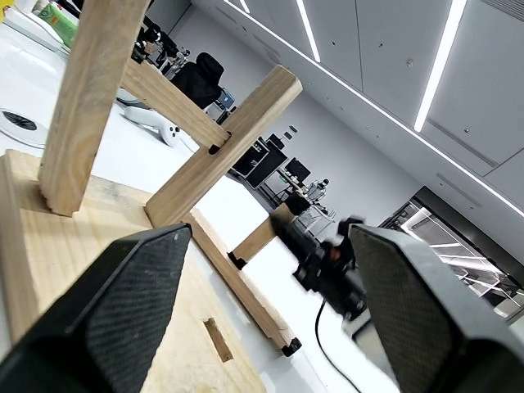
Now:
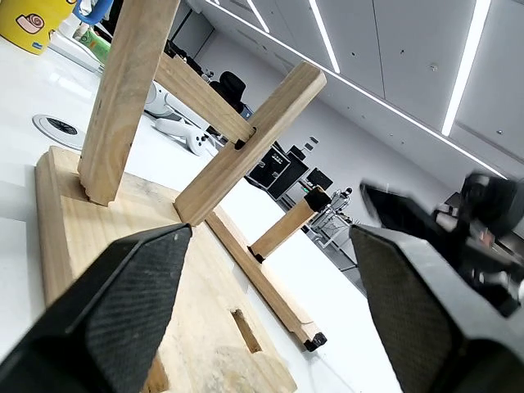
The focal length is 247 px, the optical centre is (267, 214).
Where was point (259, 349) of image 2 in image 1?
[231, 357]
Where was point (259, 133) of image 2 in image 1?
[234, 138]
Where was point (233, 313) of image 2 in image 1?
[206, 322]
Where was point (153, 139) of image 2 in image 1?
[122, 130]
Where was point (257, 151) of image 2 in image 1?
[232, 156]
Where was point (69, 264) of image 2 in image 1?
[32, 287]
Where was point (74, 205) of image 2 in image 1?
[34, 219]
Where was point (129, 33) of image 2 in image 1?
[91, 39]
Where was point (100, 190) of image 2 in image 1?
[63, 201]
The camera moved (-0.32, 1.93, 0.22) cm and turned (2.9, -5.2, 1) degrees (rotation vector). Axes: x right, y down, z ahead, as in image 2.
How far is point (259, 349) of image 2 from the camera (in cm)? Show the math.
Match in image 1: (231, 357)
Lens distortion: small
Without the rotation = (231, 357) rotated by (-2.9, 5.2, -1) degrees = (256, 373)
Disparity in y = 373 - 349 = 24 px
Pixels from centre = 373 - 214 = 159 px
Depth = (focal length * move down - pixels from centre * move ahead) / disparity = (247 * 1.93 - 159 * 0.22) / 24 = (476.71 - 34.98) / 24 = 441.73 / 24 = 18.4 cm
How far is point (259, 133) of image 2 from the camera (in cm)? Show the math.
Match in image 1: (234, 138)
Lens distortion: small
Without the rotation = (234, 138) rotated by (-2.9, 5.2, -1) degrees = (256, 152)
Disparity in y = 152 - 133 = 19 px
Pixels from centre = 152 - 214 = -62 px
Depth = (focal length * move down - pixels from centre * move ahead) / disparity = (247 * 1.93 - (-62) * 0.22) / 19 = (476.71 - (-13.64)) / 19 = 490.35 / 19 = 25.8 cm
